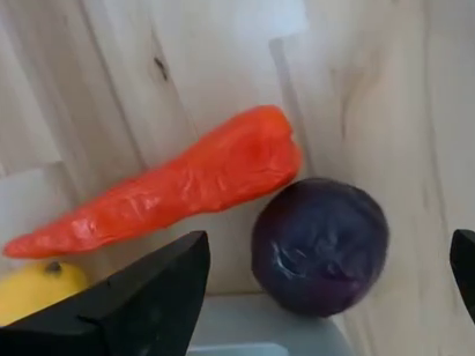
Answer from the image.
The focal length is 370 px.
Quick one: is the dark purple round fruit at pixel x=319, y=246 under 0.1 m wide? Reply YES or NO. YES
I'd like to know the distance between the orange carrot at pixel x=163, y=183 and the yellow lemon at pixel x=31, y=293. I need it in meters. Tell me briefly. roughly 0.073 m
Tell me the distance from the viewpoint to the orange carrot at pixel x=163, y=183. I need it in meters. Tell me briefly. Depth: 0.158 m.
